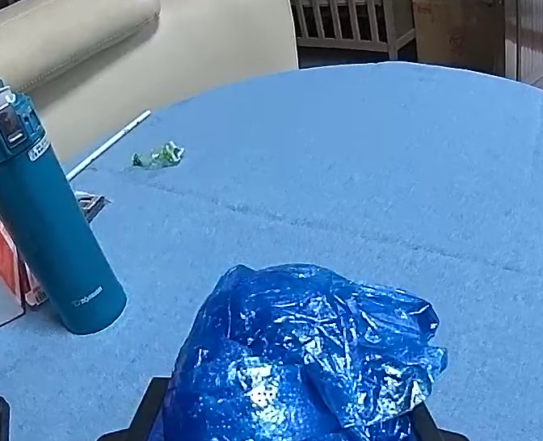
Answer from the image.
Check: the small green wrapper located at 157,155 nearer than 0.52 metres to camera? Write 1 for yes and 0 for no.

0

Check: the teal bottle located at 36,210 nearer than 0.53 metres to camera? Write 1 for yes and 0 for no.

1

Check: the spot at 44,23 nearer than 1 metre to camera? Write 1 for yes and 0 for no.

1

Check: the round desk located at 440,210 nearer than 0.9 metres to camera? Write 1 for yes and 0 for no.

1

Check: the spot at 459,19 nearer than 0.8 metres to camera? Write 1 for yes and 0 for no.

0

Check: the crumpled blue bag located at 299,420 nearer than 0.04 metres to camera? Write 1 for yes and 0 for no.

0

